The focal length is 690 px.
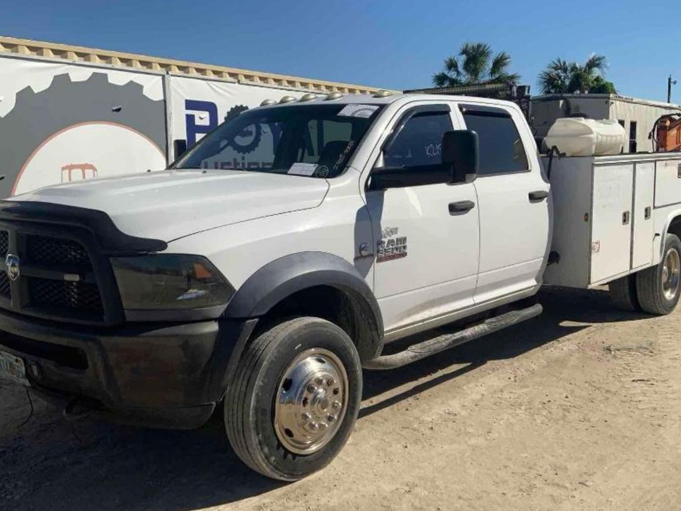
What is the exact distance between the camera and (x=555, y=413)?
456 centimetres

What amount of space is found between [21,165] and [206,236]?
19.3 ft

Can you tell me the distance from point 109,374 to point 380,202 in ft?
5.94

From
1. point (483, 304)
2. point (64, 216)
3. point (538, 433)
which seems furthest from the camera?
point (483, 304)

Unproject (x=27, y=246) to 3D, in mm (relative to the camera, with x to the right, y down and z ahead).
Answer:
(-1538, -44, 3398)

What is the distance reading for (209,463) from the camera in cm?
386

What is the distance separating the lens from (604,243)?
5.98m

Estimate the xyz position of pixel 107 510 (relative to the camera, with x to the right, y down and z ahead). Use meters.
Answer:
(-1.13, 1.24, 3.34)

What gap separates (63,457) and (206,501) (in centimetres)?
102

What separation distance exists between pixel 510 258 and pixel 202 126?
20.6 feet

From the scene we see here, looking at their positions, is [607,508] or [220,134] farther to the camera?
[220,134]

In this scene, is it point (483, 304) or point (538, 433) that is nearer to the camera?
point (538, 433)

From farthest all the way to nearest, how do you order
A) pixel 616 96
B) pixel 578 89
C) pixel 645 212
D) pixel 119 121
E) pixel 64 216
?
pixel 578 89, pixel 616 96, pixel 119 121, pixel 645 212, pixel 64 216

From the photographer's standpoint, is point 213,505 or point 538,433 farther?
point 538,433

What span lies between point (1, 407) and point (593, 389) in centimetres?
415

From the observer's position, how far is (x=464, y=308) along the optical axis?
4.81m

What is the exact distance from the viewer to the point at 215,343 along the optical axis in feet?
10.2

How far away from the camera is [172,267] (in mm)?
3058

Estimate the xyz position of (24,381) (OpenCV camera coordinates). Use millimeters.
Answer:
(-1565, 625, 3425)

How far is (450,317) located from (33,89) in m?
6.00

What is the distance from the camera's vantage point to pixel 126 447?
13.3 ft

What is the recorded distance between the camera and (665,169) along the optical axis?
22.8ft

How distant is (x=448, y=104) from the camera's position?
481 cm
